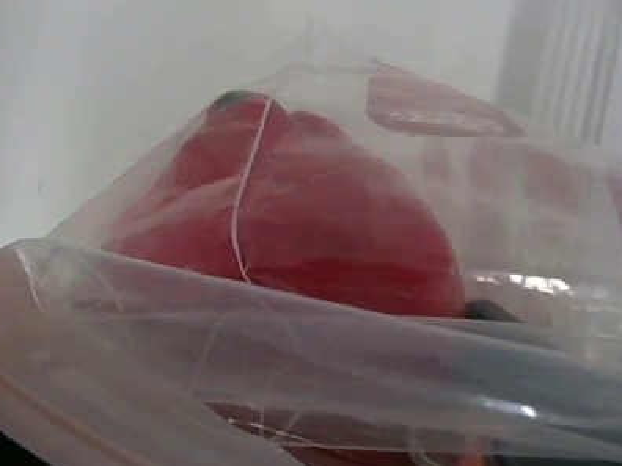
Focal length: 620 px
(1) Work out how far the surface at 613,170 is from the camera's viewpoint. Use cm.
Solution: roughly 33.2 cm
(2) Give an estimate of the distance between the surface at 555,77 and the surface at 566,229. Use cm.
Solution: roughly 8.8 cm
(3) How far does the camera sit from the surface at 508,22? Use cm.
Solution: roughly 35.2 cm
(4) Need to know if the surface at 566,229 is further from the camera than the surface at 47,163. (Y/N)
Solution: N
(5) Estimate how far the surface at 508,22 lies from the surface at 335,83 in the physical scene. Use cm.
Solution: roughly 10.4 cm
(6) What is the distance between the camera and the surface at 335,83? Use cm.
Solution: roughly 35.9 cm
